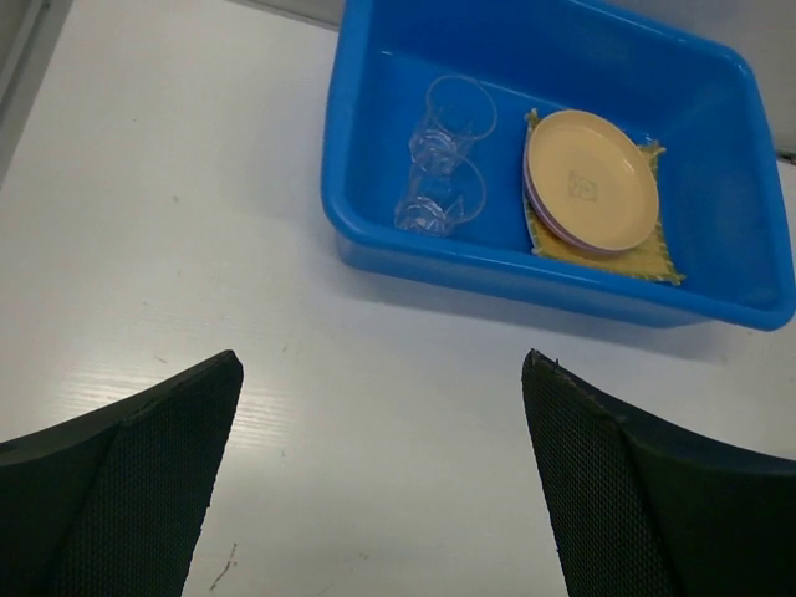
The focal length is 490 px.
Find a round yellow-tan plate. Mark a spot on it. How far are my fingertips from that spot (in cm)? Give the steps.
Where the fingertips would meet: pixel (378, 357), depth ~ 14.9 cm
Round yellow-tan plate: pixel (595, 185), depth ~ 64.1 cm
Ahead = object depth - fingertip depth = 64.1 - 14.9 = 49.2 cm
Right of the fingertips ~ 26.6 cm
Down from the fingertips ~ -17.1 cm
Distance = sqrt(ahead**2 + right**2 + down**2) = sqrt(49.2**2 + 26.6**2 + (-17.1)**2) = 58.5 cm
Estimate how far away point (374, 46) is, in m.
0.599
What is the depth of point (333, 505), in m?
0.462
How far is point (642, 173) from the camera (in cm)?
65.9
